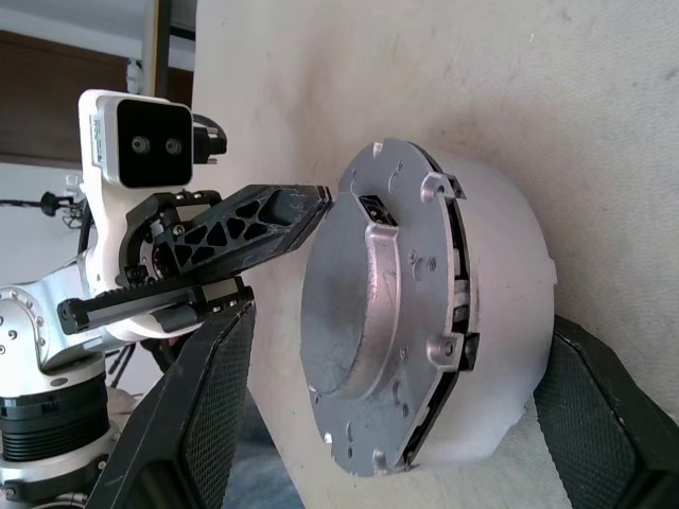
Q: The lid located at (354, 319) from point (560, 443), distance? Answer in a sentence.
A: The segment joining the lid located at (354, 319) and point (560, 443) has a length of 0.047 m.
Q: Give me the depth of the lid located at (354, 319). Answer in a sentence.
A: In camera coordinates, the lid located at (354, 319) has a depth of 0.096 m.
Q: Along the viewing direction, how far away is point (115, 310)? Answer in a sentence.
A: Point (115, 310) appears at a camera distance of 0.137 m.
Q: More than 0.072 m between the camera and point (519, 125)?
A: yep
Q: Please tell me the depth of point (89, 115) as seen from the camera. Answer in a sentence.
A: The distance between the lens and point (89, 115) is 0.164 m.
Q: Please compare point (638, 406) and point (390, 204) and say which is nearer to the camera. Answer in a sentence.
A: Of point (390, 204) and point (638, 406), the one nearer the lens is point (638, 406).
